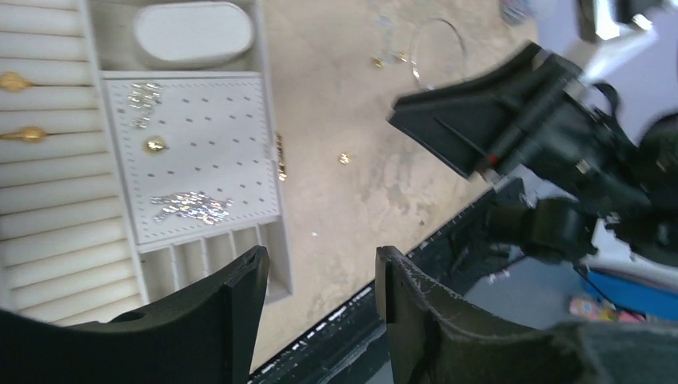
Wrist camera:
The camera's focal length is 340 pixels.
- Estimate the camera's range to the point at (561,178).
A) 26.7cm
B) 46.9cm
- A)
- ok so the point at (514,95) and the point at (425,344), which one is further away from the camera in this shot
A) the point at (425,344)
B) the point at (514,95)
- B)
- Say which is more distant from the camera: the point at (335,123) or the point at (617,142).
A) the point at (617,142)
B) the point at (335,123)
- B)
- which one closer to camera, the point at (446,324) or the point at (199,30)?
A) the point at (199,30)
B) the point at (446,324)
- B)
